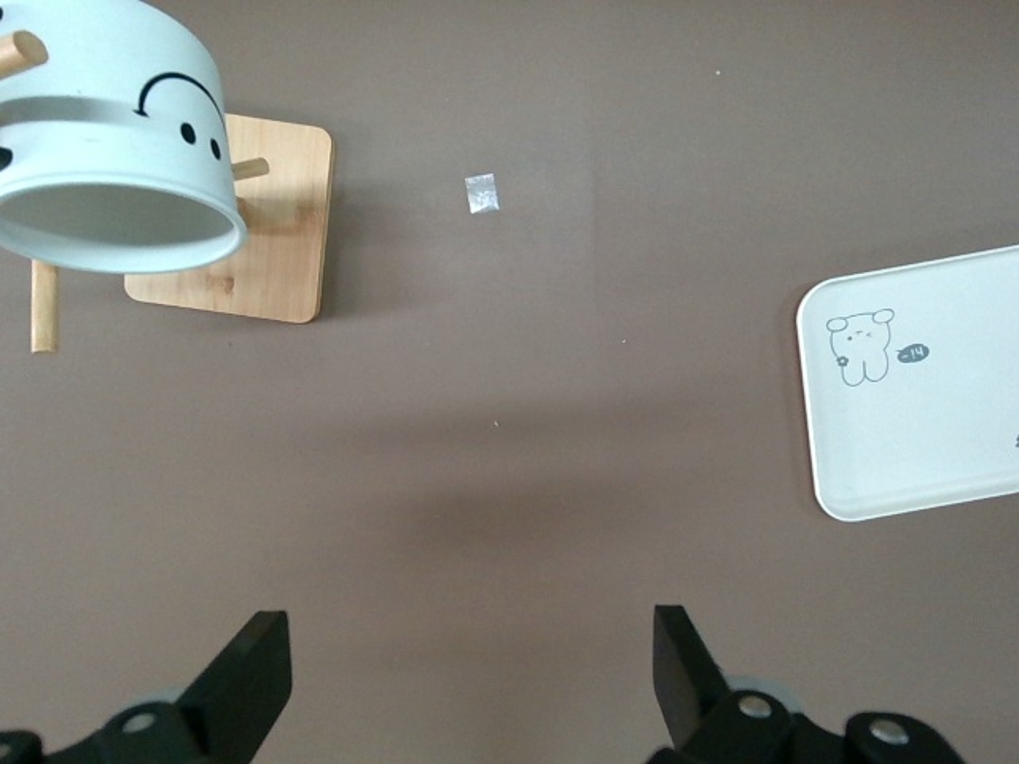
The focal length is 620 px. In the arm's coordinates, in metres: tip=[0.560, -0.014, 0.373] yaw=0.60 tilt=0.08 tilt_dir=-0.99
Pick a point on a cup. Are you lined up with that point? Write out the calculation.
Cup: pixel (112, 159)
Spot straight below the gripper: (503, 386)
Offset right in the image ≈ -0.135 m
Offset up in the image ≈ 0.137 m
Image right, in the arm's axes = (cos(yaw), sin(yaw)) = (cos(0.60), sin(0.60)) = (0.825, 0.565)
Image up, in the arm's axes = (-sin(yaw), cos(yaw)) = (-0.565, 0.825)
Move = offset right * image right + offset up * image up = -0.135 * (0.825, 0.565) + 0.137 * (-0.565, 0.825) = (-0.189, 0.037) m
New position = tip + move = (0.560, -0.014) + (-0.189, 0.037) = (0.371, 0.023) m
Length of the move = sqrt((-0.189)^2 + 0.037^2) = 0.193 m
Lined up (within 0.02 m)? 0.193 >= 0.02, so no
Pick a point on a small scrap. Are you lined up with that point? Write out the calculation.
Small scrap: pixel (481, 191)
Spot straight below the gripper: (503, 386)
Offset right in the image ≈ -0.015 m
Offset up in the image ≈ 0.164 m
Image right, in the arm's axes = (cos(yaw), sin(yaw)) = (cos(0.60), sin(0.60)) = (0.825, 0.565)
Image up, in the arm's axes = (-sin(yaw), cos(yaw)) = (-0.565, 0.825)
Move = offset right * image right + offset up * image up = -0.015 * (0.825, 0.565) + 0.164 * (-0.565, 0.825) = (-0.105, 0.127) m
New position = tip + move = (0.560, -0.014) + (-0.105, 0.127) = (0.455, 0.113) m
Length of the move = sqrt((-0.105)^2 + 0.127^2) = 0.165 m
Lined up (within 0.02 m)? 0.165 >= 0.02, so no
